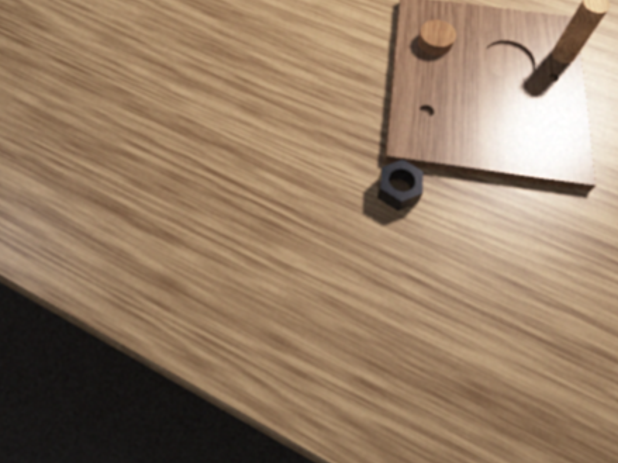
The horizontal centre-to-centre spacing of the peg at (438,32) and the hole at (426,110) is 0.078 m.
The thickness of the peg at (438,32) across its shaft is 0.031 m.
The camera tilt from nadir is 25 degrees.
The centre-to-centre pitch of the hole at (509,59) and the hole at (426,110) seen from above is 0.098 m.
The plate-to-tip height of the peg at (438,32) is 0.012 m.
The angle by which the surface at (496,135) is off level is 0 degrees.
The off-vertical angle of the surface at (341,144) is 90 degrees.
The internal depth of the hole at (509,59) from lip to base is 0.004 m.
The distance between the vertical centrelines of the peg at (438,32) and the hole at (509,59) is 0.066 m.
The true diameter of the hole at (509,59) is 0.045 m.
